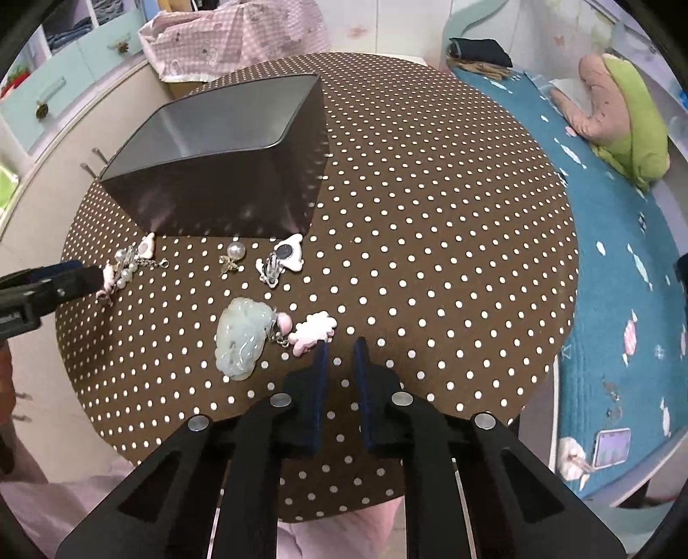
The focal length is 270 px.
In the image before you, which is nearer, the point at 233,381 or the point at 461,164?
the point at 233,381

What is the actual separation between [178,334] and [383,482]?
5.54 inches

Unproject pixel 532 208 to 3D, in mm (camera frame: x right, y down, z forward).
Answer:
(151, -61, 162)

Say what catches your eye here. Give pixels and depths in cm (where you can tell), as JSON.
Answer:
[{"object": "blue blanket", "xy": [602, 258]}, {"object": "white clip charm", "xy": [286, 258], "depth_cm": 14.7}, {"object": "pearl earring", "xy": [231, 255], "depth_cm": 15.1}, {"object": "pale jade pendant", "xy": [241, 339], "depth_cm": 12.8}, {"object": "phone", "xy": [610, 447]}, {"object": "tin", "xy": [215, 172], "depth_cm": 11.2}]

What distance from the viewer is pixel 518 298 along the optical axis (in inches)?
5.27

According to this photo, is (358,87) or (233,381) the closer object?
(233,381)

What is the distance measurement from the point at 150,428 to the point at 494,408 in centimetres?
19.7

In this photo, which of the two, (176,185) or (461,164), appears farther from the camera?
(461,164)

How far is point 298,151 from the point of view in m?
0.123

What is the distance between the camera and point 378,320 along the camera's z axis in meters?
0.136

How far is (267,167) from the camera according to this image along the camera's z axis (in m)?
0.108

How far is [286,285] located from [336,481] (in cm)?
10.8

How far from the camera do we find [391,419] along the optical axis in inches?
2.73

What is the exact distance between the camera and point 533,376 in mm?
114

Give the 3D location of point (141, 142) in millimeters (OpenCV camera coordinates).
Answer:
(-148, -107, 136)

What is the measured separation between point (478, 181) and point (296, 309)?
0.540 ft

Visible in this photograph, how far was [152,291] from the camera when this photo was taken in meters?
0.153

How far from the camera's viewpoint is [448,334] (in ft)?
0.428
